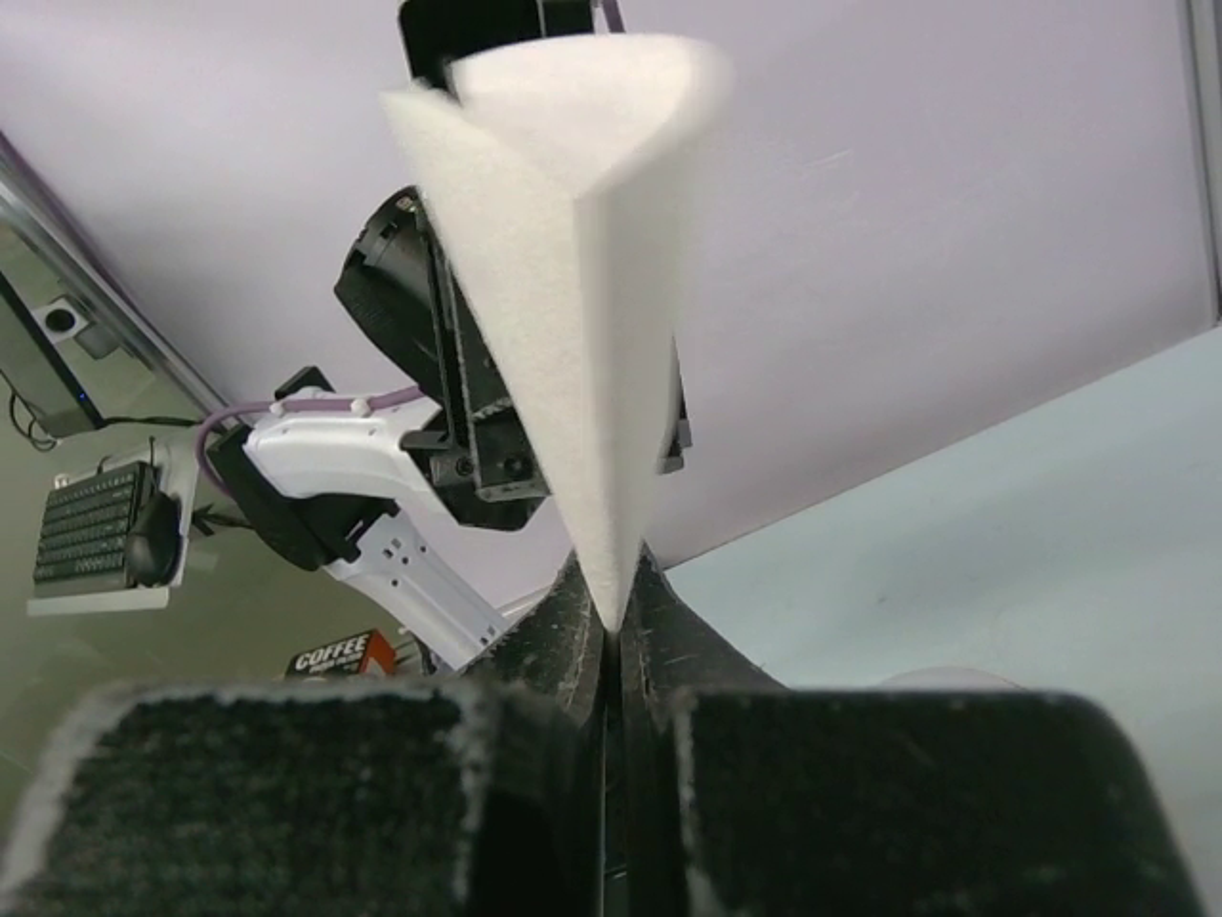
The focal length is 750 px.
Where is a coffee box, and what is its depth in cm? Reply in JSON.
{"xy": [346, 656], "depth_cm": 98.8}
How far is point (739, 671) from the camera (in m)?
0.081
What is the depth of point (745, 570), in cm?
83.5
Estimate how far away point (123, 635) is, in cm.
203.9
